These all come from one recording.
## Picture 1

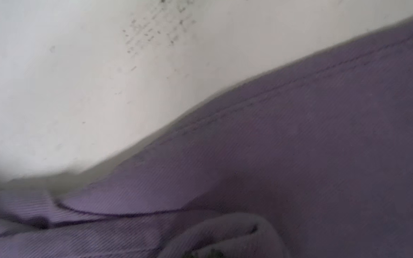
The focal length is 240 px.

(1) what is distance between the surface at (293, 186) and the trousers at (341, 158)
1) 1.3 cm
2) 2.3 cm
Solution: 2) 2.3 cm
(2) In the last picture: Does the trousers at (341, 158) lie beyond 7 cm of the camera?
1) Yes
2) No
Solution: 1) Yes
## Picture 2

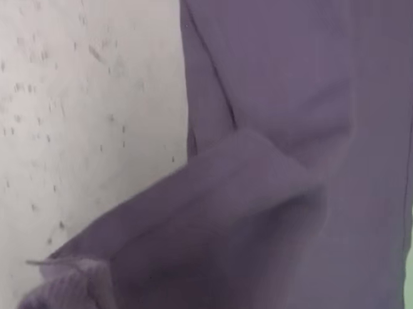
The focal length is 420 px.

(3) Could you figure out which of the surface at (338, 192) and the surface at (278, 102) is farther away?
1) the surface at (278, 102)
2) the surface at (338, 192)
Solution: 2) the surface at (338, 192)
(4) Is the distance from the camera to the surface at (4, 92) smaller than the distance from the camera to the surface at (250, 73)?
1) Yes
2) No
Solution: 1) Yes
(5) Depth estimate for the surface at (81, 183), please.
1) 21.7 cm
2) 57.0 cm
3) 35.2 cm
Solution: 1) 21.7 cm
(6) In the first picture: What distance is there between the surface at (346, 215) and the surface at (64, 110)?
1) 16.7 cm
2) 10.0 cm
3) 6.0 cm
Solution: 1) 16.7 cm
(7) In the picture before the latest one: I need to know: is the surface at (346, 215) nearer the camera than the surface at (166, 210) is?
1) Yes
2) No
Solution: 1) Yes
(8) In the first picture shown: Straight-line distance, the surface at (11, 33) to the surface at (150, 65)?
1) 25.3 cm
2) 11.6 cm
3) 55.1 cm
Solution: 2) 11.6 cm
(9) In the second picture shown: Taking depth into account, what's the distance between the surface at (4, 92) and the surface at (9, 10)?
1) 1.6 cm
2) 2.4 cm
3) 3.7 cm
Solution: 3) 3.7 cm
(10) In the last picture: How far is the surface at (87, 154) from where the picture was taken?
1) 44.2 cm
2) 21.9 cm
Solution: 2) 21.9 cm
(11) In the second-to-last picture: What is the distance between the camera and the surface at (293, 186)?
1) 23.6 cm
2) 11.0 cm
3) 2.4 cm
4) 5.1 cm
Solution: 2) 11.0 cm
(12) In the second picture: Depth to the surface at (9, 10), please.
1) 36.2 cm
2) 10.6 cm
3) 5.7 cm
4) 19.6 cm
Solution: 4) 19.6 cm
